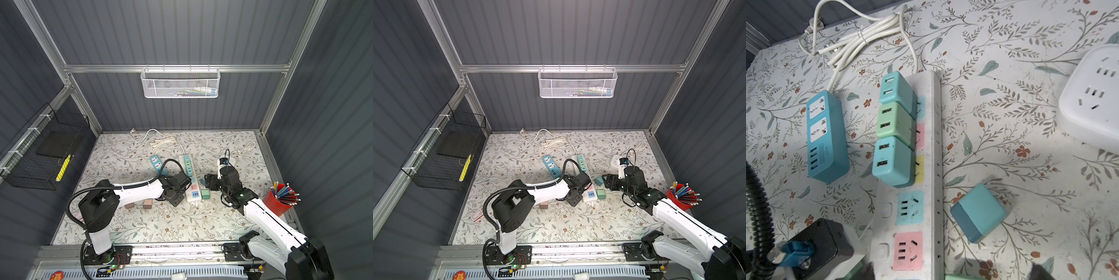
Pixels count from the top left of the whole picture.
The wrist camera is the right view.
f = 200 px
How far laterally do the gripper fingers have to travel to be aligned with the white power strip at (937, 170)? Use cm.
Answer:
Left by 1.5 centimetres.
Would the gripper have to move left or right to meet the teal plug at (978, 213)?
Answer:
Right.
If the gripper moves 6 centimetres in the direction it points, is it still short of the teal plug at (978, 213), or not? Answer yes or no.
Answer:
Yes.
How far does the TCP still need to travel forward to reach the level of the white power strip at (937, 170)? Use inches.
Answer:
6.0 inches.
